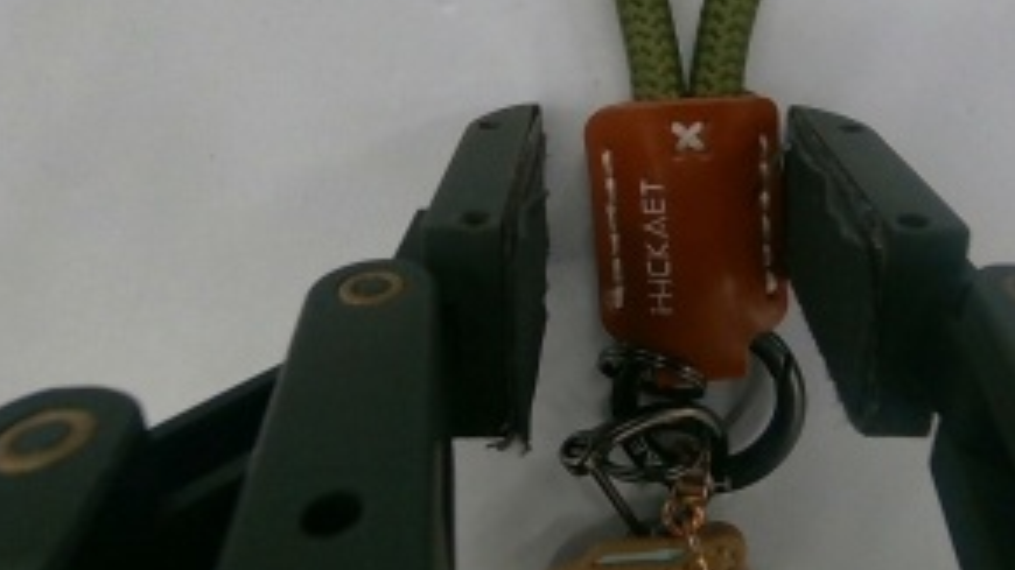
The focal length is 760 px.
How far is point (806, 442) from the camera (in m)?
0.118
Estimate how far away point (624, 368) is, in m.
0.108
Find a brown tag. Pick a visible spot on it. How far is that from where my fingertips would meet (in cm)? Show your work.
Where the fingertips would meet: at (649, 149), depth ≈ 10.8 cm
Brown tag: at (680, 155), depth ≈ 9.8 cm
Ahead = object depth - fingertip depth = 9.8 - 10.8 = -1.0 cm
Right of the fingertips ≈ 0.4 cm
Down from the fingertips ≈ 0.1 cm
Straight-line distance = √(ahead² + right² + down²) = √((-1.0)² + 0.4² + 0.1²) = 1.1 cm
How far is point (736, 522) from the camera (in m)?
0.120
